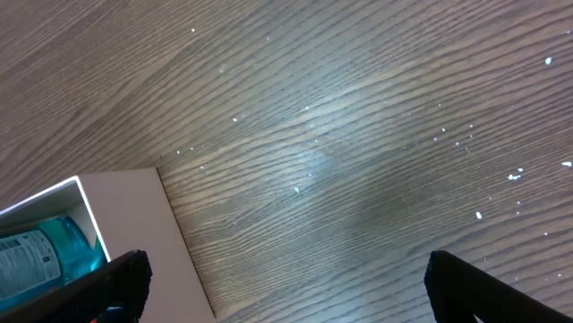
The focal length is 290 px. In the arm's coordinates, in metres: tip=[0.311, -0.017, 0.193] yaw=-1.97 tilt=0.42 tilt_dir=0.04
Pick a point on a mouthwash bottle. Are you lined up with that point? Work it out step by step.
Mouthwash bottle: pixel (48, 256)
Going straight down, the gripper lands at: (323, 185)
Gap right in the picture: about -0.289 m
Gap up in the picture: about -0.079 m
Picture right, in the arm's axes = (cos(yaw), sin(yaw)) = (cos(-1.97), sin(-1.97)) = (-0.389, -0.921)
Picture up, in the arm's axes = (-sin(yaw), cos(yaw)) = (0.921, -0.389)
Move = gap right * picture right + gap up * picture up = -0.289 * (-0.389, -0.921) + (-0.079) * (0.921, -0.389) = (0.040, 0.297) m
Goal = tip + move = (0.311, -0.017) + (0.040, 0.297) = (0.351, 0.280) m
Length of the move = sqrt(0.040^2 + 0.297^2) = 0.300 m
Lined up (within 0.02 m)? 0.300 >= 0.02, so no
